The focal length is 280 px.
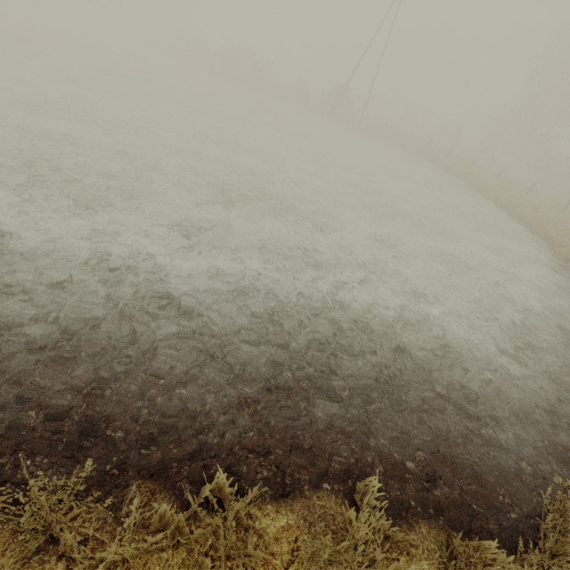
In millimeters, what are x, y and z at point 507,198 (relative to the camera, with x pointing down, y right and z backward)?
(-5151, 13182, -16906)

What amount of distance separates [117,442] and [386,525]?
2377mm

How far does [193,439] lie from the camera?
274 centimetres

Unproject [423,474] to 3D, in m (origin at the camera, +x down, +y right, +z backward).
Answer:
(2.03, 1.49, -3.06)

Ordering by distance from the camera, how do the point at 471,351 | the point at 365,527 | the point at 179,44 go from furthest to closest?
the point at 179,44, the point at 471,351, the point at 365,527

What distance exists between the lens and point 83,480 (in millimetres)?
2283

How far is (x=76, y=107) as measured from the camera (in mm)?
10648

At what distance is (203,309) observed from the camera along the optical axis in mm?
4160

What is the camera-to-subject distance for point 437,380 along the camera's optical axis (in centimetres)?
426

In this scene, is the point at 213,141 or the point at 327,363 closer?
the point at 327,363

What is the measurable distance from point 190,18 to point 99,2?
17363mm

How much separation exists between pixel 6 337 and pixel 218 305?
2361mm

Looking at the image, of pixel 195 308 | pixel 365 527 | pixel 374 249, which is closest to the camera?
pixel 365 527

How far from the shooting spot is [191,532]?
7.23ft

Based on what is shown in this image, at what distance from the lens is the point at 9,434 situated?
7.88 ft

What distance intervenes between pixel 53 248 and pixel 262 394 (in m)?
3.93

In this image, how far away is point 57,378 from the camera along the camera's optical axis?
286cm

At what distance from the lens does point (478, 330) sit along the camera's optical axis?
5.71m

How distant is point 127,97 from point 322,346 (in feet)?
54.5

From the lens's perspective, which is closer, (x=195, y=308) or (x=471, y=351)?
(x=195, y=308)

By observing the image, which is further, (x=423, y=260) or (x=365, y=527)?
(x=423, y=260)

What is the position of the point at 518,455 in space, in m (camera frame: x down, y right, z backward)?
(2.15, 2.94, -3.59)
